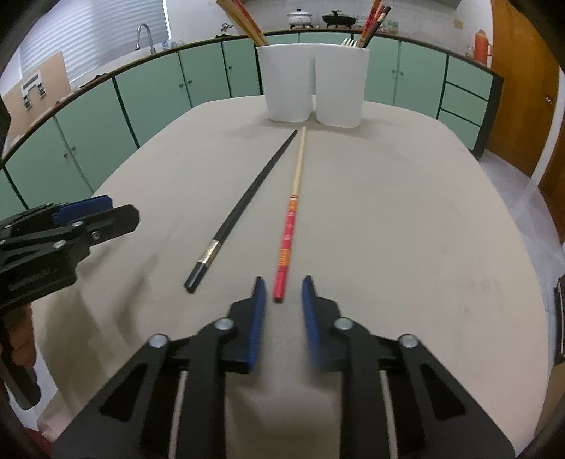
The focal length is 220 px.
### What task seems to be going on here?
Picking up chopsticks

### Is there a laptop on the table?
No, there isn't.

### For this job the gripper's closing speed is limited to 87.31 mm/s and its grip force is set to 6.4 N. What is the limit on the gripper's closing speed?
The gripper's closing speed is limited to 87.31 mm/s.

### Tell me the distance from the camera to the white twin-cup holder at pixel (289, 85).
9.9 in.

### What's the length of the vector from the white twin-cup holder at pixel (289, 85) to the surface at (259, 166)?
5.6 in.

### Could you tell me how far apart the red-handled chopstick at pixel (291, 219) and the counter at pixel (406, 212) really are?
3.9 in.

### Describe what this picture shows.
A black gripper reaches over a pale table in a kitchen with green cabinets, where two chopsticks lie in front of a pair of white containers holding more sticks.

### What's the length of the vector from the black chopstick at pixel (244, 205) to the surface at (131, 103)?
56.7 in.

